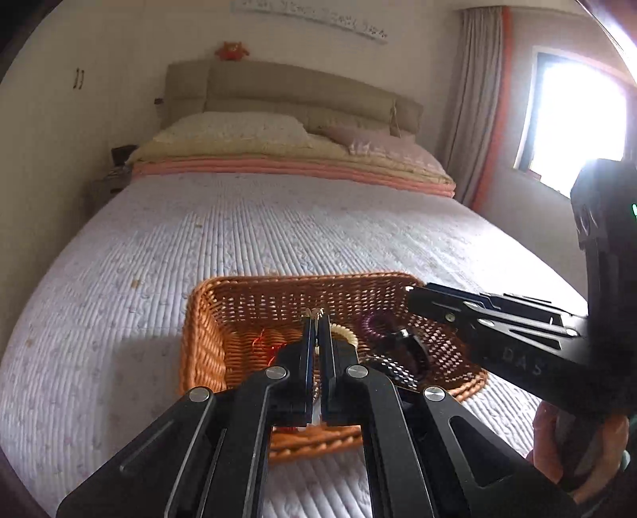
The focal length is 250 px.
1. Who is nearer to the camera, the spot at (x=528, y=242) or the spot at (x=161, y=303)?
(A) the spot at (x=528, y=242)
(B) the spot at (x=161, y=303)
(B)
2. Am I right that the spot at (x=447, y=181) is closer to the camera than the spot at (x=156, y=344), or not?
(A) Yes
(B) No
(B)
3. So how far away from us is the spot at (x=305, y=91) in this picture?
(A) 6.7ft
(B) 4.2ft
(B)
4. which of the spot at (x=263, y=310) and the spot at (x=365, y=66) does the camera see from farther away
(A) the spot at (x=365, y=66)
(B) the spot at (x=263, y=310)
(A)
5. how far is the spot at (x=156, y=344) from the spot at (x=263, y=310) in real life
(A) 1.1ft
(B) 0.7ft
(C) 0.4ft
(C)
